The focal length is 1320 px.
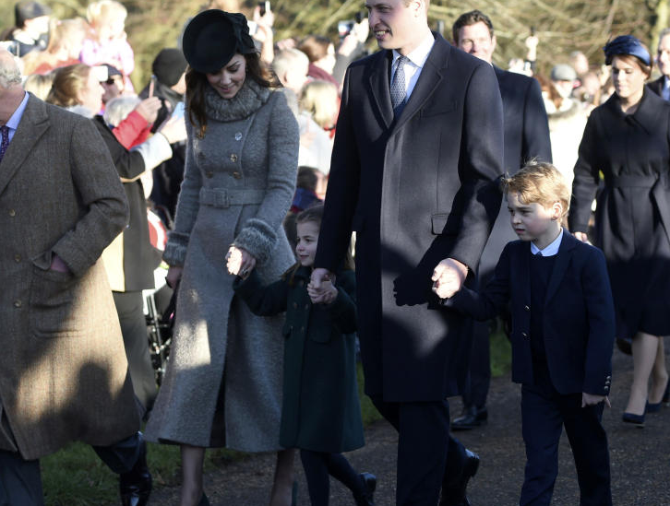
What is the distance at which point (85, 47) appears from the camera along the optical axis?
11000mm

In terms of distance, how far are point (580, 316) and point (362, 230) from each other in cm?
85

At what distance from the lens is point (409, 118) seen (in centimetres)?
472

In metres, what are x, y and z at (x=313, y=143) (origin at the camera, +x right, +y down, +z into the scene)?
(-0.15, -0.75, 9.02)

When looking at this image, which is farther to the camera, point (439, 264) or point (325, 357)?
point (325, 357)

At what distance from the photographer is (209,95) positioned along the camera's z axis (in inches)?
224

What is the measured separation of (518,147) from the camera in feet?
23.2

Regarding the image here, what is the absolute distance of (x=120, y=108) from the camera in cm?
763

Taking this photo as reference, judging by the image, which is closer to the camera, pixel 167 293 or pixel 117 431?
pixel 117 431

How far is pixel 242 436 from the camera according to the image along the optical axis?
561cm

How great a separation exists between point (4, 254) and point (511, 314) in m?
2.09

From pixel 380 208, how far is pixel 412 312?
390 millimetres

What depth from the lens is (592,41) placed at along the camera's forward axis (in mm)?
21411

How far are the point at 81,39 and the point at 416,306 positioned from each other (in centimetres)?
647

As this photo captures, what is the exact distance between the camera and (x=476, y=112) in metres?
4.74

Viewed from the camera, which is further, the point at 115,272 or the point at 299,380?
the point at 115,272

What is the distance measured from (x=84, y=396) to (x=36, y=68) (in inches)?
201

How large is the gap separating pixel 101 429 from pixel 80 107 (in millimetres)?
2597

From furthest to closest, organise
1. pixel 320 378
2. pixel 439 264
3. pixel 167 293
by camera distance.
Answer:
pixel 167 293 > pixel 320 378 > pixel 439 264

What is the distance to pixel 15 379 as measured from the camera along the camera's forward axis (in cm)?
543

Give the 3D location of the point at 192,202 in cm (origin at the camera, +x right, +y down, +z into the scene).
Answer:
(-64, -23, 589)

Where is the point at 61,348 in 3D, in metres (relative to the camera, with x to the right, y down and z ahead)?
(-1.15, 0.40, 5.53)

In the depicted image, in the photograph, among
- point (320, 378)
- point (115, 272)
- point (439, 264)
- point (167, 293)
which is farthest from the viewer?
point (167, 293)
